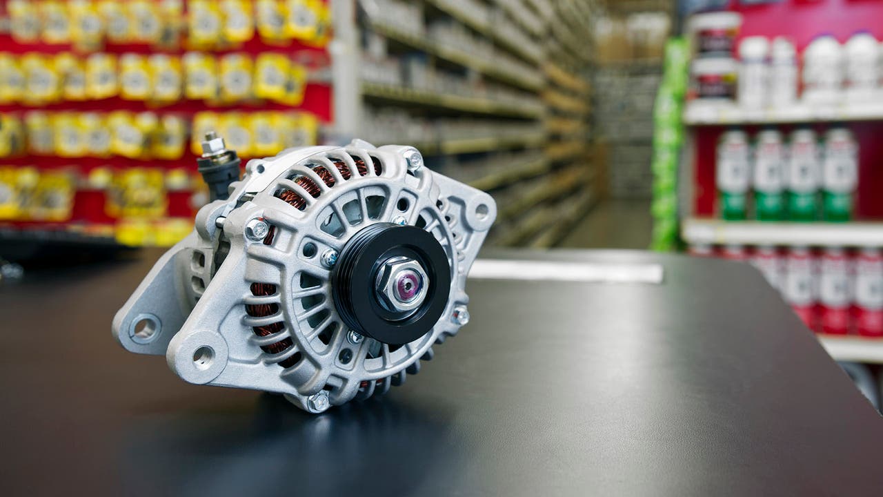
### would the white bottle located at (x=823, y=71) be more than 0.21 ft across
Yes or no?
yes

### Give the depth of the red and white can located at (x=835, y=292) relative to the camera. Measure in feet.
about 7.4 ft

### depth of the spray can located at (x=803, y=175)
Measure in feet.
about 7.4 ft

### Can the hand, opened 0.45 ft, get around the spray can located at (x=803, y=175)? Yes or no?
yes

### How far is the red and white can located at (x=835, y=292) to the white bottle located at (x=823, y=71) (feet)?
about 1.6 ft

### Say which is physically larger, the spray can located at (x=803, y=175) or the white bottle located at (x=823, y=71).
the spray can

